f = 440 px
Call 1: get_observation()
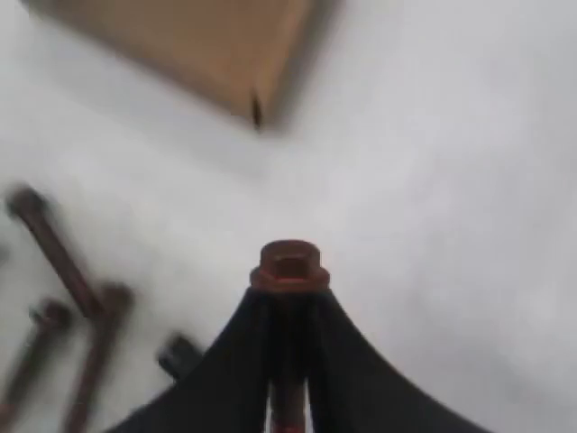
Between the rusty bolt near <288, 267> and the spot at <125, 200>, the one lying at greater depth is the spot at <125, 200>.
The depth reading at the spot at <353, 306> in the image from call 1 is 9 inches.
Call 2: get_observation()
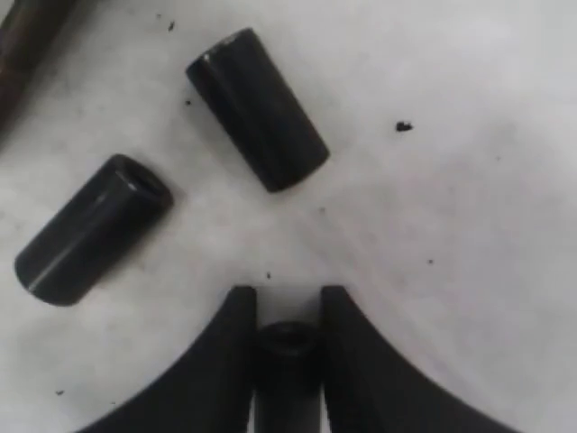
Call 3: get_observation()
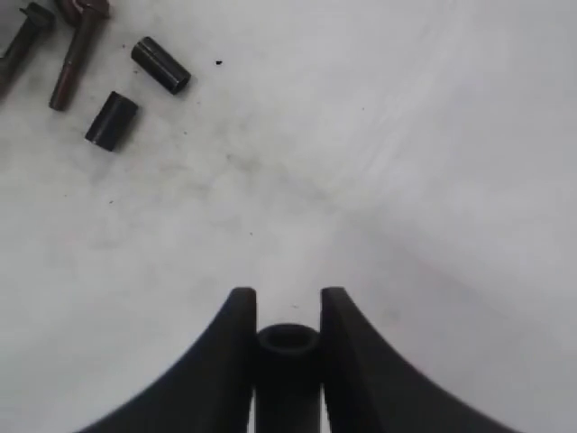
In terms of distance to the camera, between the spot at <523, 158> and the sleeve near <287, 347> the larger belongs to the spot at <523, 158>.
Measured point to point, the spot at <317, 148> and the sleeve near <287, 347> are 8 inches apart.
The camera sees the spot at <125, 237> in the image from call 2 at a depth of 4 inches.
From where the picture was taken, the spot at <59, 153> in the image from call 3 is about 11 inches away.
